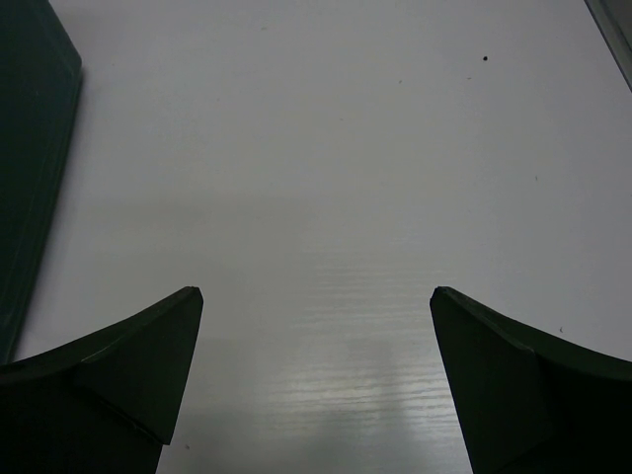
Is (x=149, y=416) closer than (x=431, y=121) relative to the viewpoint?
Yes

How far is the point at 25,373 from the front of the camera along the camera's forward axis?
0.236 ft

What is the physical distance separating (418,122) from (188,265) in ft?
0.618

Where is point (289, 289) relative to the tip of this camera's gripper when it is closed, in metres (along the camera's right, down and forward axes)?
(-0.017, 0.007, 0.080)

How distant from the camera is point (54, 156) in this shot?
0.821 feet

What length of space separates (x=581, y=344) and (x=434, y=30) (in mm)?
268

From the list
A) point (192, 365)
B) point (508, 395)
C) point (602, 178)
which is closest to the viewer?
point (508, 395)

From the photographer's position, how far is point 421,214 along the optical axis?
0.822 feet

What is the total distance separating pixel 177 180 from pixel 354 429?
0.623ft

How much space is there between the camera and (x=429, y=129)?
0.921 ft

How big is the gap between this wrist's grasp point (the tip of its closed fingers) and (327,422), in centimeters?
8.6

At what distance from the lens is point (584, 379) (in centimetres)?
6.4

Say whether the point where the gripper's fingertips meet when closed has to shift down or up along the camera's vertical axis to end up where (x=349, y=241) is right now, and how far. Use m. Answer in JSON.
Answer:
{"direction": "up", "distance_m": 0.022}

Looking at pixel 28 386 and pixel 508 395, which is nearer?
pixel 28 386

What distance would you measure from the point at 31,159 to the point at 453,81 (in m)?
0.294

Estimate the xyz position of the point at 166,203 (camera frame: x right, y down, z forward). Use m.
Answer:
(-0.103, -0.025, 0.253)

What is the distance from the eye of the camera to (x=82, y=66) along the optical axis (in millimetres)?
309

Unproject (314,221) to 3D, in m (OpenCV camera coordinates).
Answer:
(-0.006, -0.013, 0.248)

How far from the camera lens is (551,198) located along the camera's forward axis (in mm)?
256

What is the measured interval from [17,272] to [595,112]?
0.397 m

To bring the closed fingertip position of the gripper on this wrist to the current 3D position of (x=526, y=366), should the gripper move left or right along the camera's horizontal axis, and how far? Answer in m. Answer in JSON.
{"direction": "right", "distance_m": 0.046}

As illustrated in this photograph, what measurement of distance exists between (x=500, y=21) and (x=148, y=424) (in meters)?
0.388

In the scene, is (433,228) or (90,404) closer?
(90,404)

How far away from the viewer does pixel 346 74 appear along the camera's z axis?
12.00 inches

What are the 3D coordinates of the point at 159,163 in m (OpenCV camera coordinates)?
(-0.113, -0.054, 0.267)

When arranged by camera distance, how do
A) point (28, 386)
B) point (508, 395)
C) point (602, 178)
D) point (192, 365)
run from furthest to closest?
1. point (602, 178)
2. point (192, 365)
3. point (508, 395)
4. point (28, 386)

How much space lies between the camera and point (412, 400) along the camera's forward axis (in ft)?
0.664
